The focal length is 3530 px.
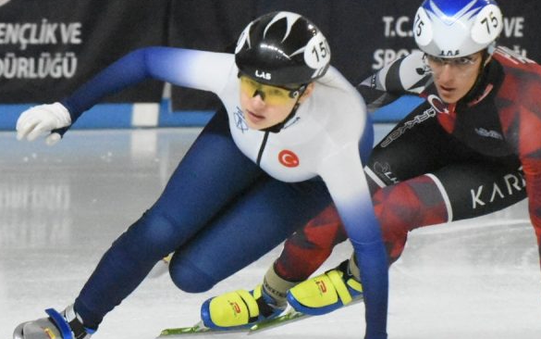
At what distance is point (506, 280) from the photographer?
13.6 meters

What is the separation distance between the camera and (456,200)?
11115 millimetres

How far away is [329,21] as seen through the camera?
75.2ft

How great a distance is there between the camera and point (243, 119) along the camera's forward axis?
1013cm

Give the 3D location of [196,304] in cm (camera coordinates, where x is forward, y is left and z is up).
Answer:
(1231, 26, -47)

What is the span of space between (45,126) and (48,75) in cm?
1175

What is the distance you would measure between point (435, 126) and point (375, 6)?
37.0ft

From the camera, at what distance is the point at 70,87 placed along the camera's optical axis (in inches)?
845

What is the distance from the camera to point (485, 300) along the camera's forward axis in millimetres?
12882

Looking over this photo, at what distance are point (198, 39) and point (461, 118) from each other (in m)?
11.1

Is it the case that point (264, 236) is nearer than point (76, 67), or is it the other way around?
point (264, 236)

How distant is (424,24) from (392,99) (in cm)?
122

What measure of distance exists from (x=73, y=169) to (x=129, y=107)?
3945 millimetres

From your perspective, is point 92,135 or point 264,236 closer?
point 264,236

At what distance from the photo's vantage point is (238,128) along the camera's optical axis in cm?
1024

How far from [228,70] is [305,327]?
74.6 inches

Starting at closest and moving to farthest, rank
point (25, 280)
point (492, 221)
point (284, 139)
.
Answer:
point (284, 139) < point (25, 280) < point (492, 221)

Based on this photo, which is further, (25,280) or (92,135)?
(92,135)

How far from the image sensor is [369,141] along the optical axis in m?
10.5

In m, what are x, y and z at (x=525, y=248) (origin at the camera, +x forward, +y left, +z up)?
(14.92, -1.08, -0.33)

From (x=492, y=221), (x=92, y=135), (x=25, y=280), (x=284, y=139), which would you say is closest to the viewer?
(x=284, y=139)

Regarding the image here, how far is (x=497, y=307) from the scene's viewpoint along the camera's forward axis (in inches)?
499

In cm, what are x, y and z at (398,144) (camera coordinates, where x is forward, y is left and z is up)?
(1193, -43, 9)
